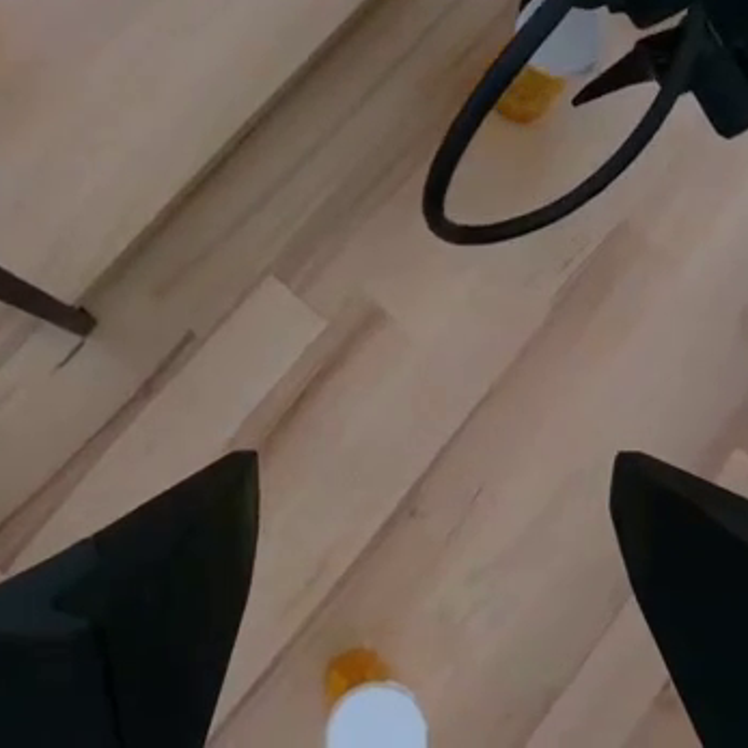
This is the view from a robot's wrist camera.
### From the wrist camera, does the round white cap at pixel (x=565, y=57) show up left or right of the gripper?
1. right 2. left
1.

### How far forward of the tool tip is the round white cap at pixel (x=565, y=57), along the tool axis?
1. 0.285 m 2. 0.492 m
1.

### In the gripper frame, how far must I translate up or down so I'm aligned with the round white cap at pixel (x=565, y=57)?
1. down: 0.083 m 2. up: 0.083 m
2.

